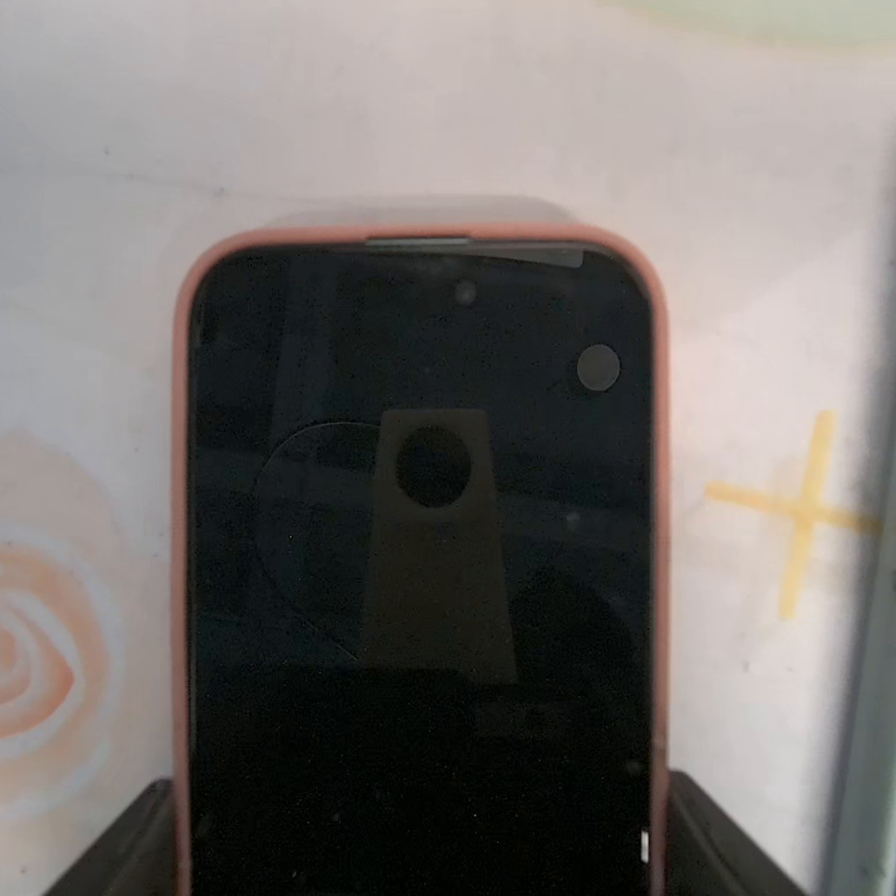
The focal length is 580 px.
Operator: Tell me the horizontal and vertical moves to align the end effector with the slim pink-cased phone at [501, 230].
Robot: Shift 13 mm to the right and 76 mm up.
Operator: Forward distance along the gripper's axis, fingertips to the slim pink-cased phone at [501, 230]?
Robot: 34 mm more.
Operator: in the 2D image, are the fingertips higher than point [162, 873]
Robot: Yes.
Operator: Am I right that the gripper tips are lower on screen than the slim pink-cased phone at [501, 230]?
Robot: Yes.
